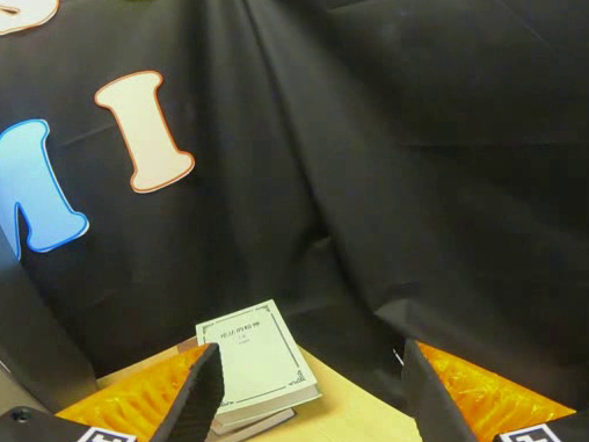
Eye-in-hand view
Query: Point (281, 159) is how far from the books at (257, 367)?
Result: 54.8 cm.
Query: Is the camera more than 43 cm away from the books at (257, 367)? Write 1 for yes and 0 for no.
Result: 1
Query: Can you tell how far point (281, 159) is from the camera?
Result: 87.9 cm.
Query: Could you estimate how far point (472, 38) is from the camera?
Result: 53.2 cm.
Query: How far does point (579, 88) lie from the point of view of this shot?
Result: 46.2 cm.
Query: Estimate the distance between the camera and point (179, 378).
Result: 11.8 cm.
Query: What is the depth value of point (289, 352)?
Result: 54.9 cm.
